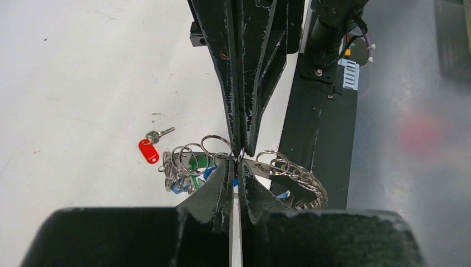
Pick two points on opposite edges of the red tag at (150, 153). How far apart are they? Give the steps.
Real size: about 4.6 cm
Edge pixels: (142, 140), (155, 162)
Size in the image = sqrt((155 - 142)^2 + (162 - 140)^2) = 26 px
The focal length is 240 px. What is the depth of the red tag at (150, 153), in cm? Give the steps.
Distance from the camera = focal length * real size / size in the image = 240 * 4.6 / 26 = 42.5 cm
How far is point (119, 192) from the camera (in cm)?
39.5
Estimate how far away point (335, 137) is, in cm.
44.0
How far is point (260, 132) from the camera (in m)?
0.442
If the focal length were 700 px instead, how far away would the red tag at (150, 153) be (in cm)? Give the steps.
Distance from the camera = focal length * real size / size in the image = 700 * 4.6 / 26 = 123.8 cm
